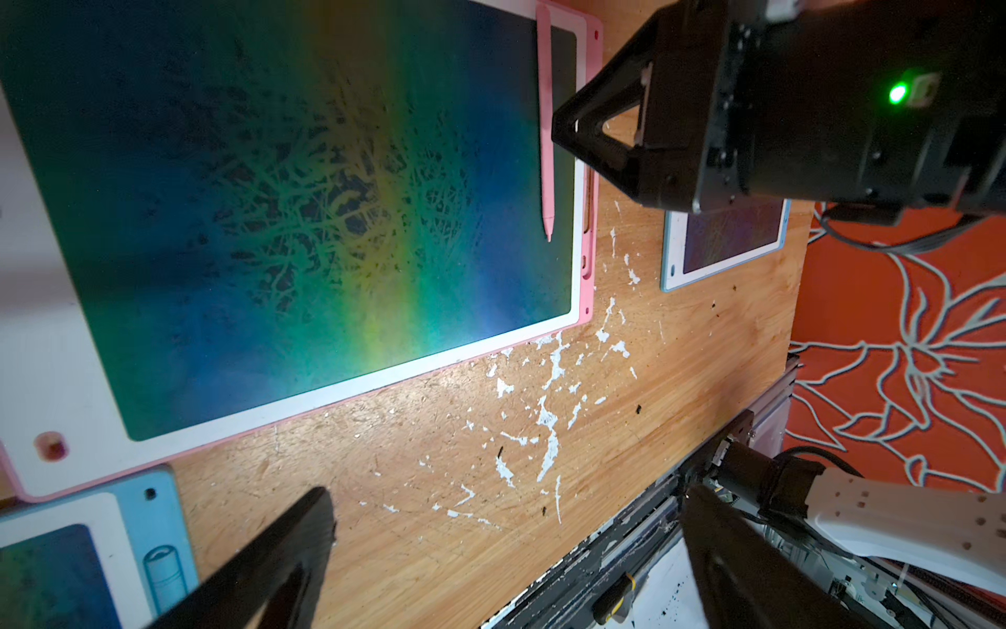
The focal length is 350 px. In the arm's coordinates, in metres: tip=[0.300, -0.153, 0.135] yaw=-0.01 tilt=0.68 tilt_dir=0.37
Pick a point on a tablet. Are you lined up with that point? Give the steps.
Tablet: at (274, 241)
Where the gripper would land if lowered straight down: (377, 368)
Gap right in the image: about -0.037 m
Gap up in the image: about 0.063 m
Image right, in the arm's axes = (cos(yaw), sin(yaw)) = (cos(-0.01), sin(-0.01)) = (1.000, -0.010)
Image up, in the arm's axes = (-sin(yaw), cos(yaw)) = (0.010, 1.000)
Move = gap right * image right + gap up * image up = -0.037 * (1.000, -0.010) + 0.063 * (0.010, 1.000) = (-0.036, 0.063) m
Goal = tip + move = (0.300, -0.153) + (-0.036, 0.063) = (0.264, -0.090) m
Length of the move = sqrt((-0.036)^2 + 0.063^2) = 0.073 m
Lined up (within 0.02 m)? 0.073 >= 0.02, so no
